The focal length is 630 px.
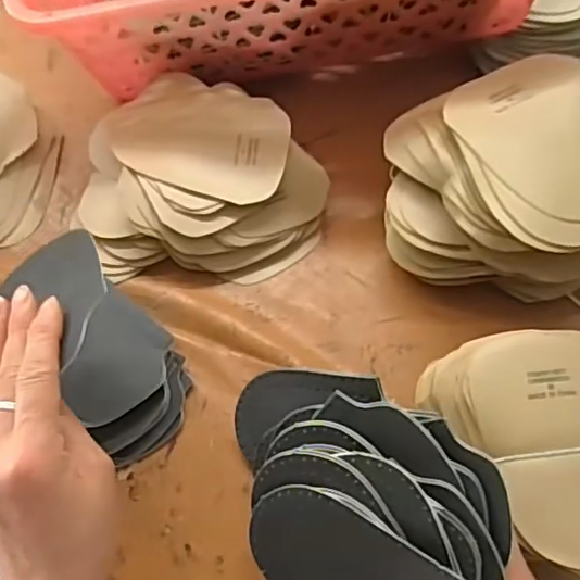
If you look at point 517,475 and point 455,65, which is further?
point 455,65

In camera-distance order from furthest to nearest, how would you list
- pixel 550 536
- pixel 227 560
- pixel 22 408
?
pixel 227 560 → pixel 550 536 → pixel 22 408

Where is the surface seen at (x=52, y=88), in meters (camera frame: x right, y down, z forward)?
(-0.214, -0.177, 0.586)

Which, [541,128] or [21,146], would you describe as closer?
[541,128]

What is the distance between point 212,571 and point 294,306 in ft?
0.658

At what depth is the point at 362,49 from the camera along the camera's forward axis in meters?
0.546

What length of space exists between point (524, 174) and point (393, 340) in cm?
13.7

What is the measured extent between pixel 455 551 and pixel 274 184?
0.291 metres

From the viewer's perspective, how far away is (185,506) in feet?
1.333

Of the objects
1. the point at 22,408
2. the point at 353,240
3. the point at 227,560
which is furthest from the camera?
the point at 353,240

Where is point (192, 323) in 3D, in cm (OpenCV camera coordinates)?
(-7.3, 2.6, 46.9)

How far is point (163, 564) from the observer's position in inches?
15.27

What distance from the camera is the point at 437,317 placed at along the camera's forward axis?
1.579ft

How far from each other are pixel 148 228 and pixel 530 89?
11.00 inches

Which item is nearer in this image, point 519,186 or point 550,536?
point 550,536

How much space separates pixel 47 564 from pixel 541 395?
0.913 feet

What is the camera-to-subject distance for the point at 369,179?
53.7cm

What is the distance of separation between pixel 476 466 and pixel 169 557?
205 mm

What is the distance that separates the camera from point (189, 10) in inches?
19.08

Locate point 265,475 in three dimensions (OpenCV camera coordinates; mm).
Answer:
(-14, 101, 333)

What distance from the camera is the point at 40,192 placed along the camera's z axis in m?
0.535

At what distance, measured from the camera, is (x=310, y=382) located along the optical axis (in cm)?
38.8

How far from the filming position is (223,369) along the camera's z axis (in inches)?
17.98
